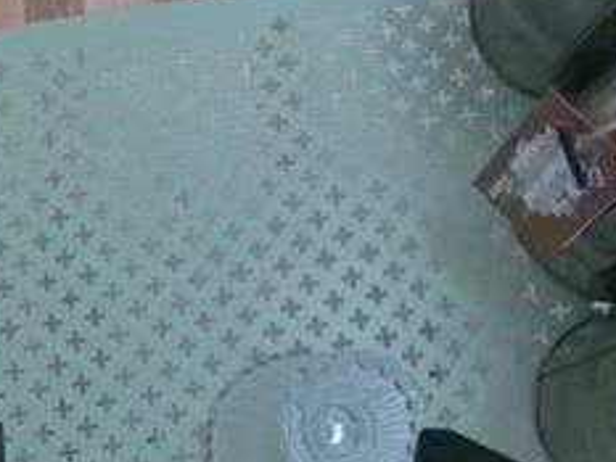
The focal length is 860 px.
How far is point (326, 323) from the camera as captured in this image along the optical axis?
1.047ft

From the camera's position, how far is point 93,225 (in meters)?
0.318

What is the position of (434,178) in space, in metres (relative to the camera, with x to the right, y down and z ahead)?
(0.046, -0.019, 0.342)

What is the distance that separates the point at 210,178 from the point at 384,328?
8.6 centimetres

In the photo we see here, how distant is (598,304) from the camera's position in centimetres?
33.6

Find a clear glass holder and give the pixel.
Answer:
[313,444]

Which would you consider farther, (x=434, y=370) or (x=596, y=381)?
(x=434, y=370)

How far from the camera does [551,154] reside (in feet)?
0.914

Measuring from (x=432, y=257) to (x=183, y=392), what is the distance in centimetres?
10.5

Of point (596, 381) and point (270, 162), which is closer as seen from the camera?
point (596, 381)

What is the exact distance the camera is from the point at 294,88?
0.346 m

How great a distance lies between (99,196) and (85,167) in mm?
13

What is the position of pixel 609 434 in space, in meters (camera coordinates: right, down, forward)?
(0.089, 0.062, 0.274)

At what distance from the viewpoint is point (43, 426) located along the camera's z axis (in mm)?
292

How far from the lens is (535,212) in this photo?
29.6 cm

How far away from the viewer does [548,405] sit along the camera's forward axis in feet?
1.023

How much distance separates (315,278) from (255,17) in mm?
110
